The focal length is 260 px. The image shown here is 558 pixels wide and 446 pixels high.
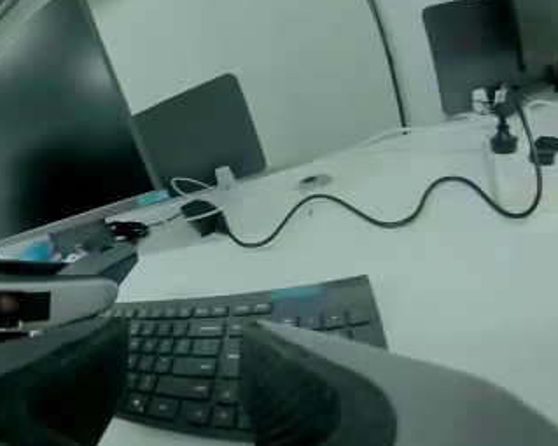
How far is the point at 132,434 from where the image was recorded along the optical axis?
164 mm

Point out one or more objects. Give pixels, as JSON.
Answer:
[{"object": "keyboard", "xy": [233, 355]}]

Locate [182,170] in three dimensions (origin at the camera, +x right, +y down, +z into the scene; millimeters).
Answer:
(-228, -127, 601)

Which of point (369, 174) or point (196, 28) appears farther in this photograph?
point (196, 28)

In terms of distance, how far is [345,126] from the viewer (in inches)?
32.83

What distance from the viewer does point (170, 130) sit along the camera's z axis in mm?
549

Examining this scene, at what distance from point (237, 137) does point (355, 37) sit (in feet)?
1.646

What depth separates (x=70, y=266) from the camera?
0.175 metres

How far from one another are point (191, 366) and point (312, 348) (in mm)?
174

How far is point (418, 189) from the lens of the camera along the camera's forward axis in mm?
394

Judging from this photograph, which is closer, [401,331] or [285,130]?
[401,331]

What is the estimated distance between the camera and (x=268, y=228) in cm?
41.9

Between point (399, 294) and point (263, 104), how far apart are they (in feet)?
2.324

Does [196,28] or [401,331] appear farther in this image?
[196,28]

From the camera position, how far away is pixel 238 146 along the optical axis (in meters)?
0.579

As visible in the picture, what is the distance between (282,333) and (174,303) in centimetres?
22.2

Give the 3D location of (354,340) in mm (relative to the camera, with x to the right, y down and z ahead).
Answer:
(59, 87, 201)

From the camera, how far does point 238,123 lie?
0.552 m
